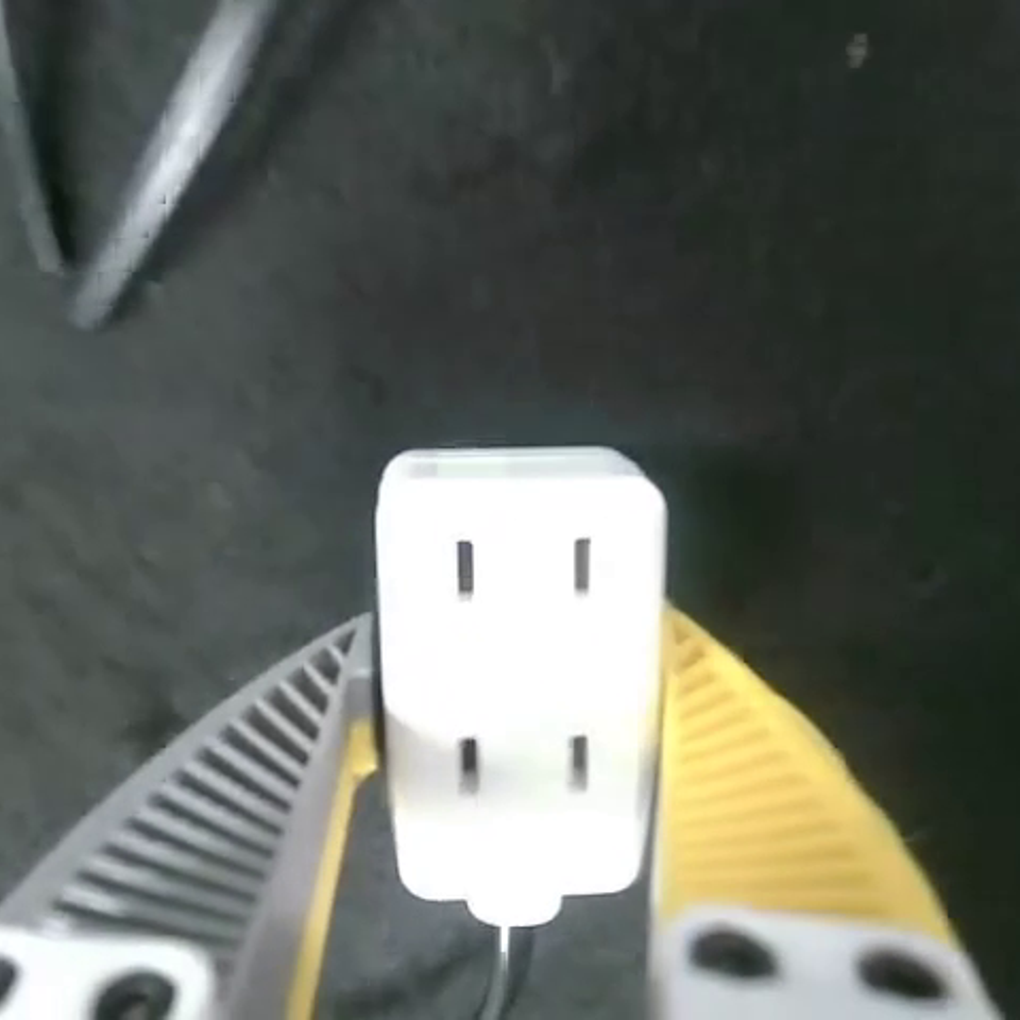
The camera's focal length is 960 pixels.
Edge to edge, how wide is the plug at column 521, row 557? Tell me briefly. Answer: Something like 29 mm.
